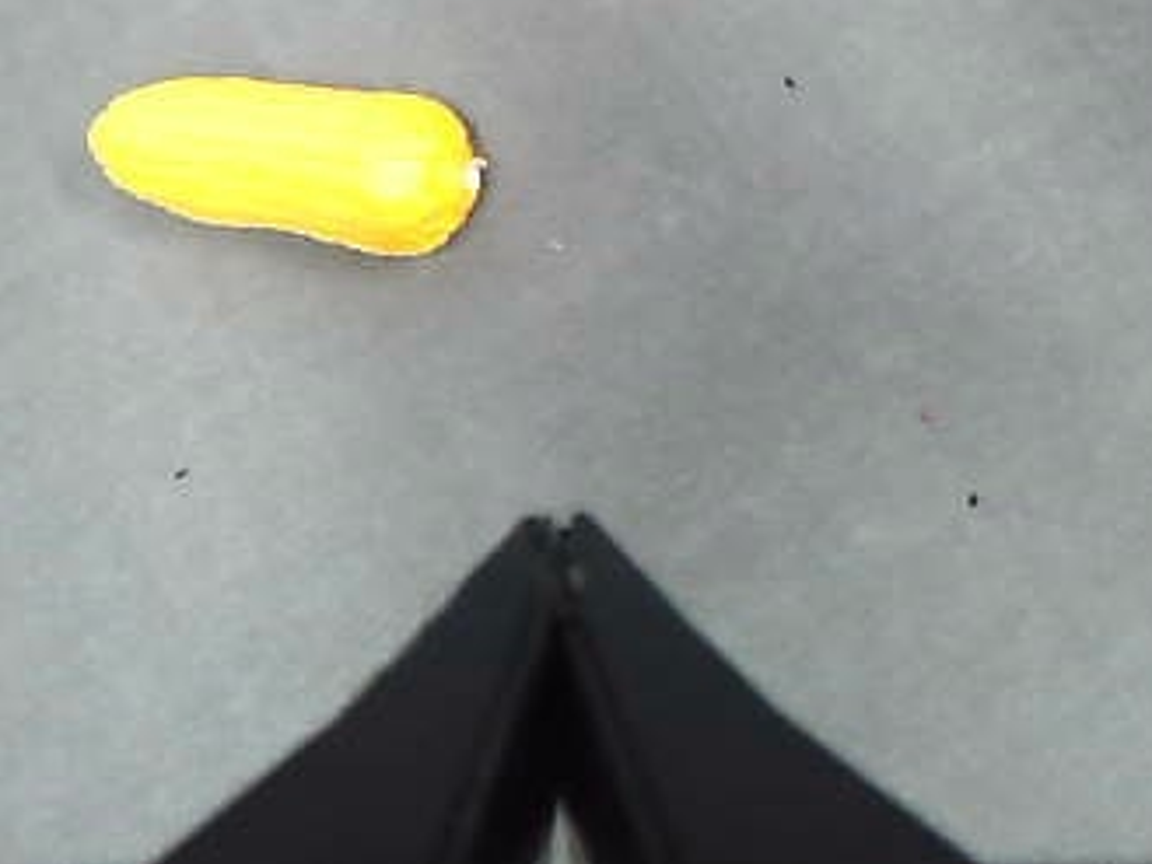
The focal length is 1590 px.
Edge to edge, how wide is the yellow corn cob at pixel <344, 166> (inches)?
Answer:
About 1.7 in.
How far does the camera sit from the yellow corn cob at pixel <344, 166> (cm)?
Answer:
About 45.7 cm.
